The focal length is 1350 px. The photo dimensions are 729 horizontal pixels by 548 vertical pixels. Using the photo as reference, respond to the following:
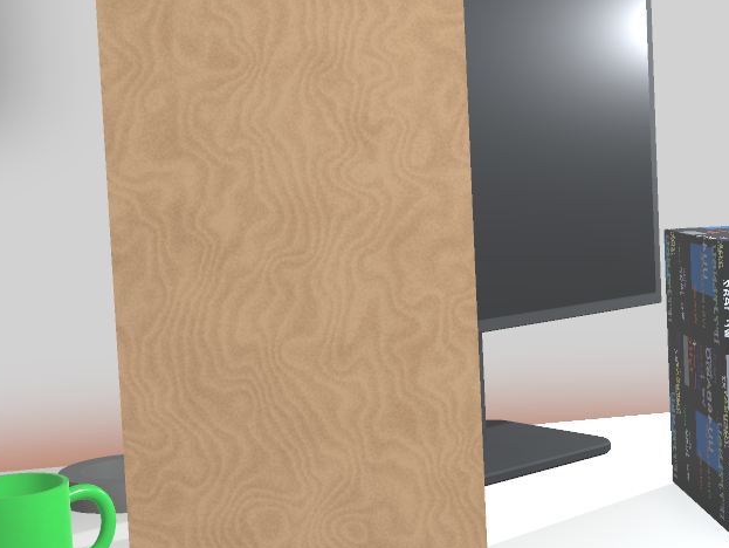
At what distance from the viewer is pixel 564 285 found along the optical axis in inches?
50.75

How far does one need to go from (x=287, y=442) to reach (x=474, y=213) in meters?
0.610

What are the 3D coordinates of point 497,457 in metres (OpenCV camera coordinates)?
(0.116, 0.159, 1.179)

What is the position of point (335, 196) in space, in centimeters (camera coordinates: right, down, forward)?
(-1.3, -3.6, 62.3)

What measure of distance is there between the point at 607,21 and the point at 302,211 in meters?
0.774

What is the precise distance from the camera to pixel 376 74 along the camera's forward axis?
0.621 m

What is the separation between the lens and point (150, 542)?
2.055 feet

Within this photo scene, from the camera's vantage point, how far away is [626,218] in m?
1.343

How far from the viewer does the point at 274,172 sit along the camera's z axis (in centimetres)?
61.9

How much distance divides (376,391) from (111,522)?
33.9 centimetres

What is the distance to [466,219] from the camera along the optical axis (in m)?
0.631

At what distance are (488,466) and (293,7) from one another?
619 mm

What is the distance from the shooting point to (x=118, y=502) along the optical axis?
1.090 metres

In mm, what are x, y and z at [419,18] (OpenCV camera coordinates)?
(25, -118, 621)

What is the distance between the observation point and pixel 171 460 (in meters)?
0.624

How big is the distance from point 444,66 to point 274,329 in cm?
14.5

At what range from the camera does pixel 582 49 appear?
129.3 cm
